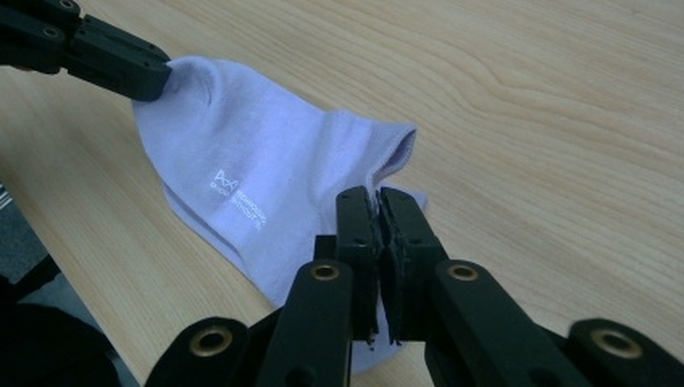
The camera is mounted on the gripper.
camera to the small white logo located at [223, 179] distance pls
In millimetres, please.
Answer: 180 mm from the camera.
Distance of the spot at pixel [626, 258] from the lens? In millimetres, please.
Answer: It's 156 mm away.
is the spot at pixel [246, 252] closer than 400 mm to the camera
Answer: yes
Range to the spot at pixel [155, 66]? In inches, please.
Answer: Depth: 6.7 in.
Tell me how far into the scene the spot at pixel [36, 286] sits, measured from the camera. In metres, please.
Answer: 0.313 m from the camera.
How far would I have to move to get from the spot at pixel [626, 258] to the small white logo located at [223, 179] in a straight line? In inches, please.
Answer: Roughly 7.6 in in a straight line.
